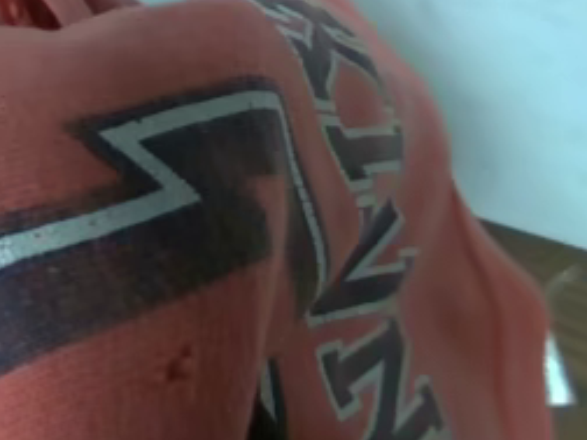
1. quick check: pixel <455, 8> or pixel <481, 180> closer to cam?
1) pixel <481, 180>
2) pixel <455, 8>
2)
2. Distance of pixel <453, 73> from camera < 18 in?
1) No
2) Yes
2)
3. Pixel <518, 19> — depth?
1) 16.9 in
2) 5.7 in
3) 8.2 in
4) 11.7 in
4)
